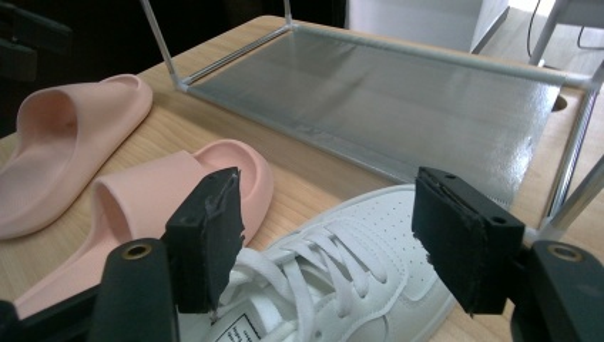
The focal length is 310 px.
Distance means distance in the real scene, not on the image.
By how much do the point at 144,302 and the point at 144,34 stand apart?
118.8cm

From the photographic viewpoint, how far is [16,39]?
0.852 ft

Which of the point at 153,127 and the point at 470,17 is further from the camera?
the point at 470,17

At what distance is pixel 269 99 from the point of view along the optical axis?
1.376 feet

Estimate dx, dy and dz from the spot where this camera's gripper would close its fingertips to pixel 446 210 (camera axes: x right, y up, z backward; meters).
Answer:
(0.029, -0.004, 0.032)

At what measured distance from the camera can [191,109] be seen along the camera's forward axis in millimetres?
426

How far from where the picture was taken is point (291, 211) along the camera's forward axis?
0.283 metres

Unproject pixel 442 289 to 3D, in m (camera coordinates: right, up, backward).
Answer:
(0.080, -0.068, -0.175)

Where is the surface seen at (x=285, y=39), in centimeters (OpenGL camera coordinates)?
(-2.8, 23.6, -55.6)

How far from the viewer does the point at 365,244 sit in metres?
0.172

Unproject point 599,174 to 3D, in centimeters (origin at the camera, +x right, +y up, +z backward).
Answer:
(17.1, -0.3, -17.6)

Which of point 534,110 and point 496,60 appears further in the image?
point 496,60

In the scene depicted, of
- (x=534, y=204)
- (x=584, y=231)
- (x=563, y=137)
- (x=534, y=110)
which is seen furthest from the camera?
(x=534, y=110)

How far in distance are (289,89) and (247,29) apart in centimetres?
26.0

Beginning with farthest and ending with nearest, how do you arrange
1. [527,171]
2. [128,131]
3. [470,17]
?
[470,17]
[128,131]
[527,171]

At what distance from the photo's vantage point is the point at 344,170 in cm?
31.3

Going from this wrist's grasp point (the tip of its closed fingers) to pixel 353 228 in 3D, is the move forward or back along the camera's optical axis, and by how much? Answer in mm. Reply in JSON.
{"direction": "forward", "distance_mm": 70}

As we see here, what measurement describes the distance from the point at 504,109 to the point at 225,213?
379 mm

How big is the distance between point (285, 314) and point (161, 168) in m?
0.160

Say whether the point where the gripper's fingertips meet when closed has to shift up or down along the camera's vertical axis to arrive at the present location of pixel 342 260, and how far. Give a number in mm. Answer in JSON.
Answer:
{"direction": "down", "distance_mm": 40}

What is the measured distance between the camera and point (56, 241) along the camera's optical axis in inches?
11.28

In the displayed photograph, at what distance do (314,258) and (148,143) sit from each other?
30.5 centimetres

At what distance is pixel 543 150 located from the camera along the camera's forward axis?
1.000ft

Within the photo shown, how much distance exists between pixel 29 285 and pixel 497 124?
471 mm

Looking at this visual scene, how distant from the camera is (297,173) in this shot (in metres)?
0.317

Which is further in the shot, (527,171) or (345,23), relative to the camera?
(345,23)

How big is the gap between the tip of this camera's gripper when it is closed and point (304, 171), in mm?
205
